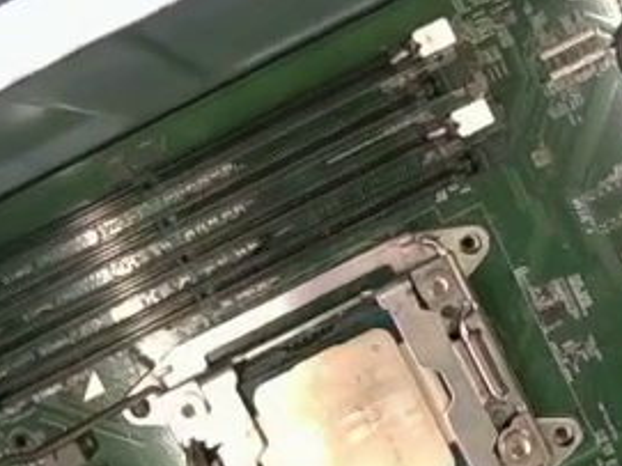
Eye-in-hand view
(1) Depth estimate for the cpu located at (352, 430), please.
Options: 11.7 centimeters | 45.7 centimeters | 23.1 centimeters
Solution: 23.1 centimeters
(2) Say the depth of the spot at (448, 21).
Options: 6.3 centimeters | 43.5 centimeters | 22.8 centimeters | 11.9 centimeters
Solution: 22.8 centimeters
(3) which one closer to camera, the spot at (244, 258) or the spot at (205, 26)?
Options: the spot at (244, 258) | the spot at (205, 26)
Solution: the spot at (205, 26)
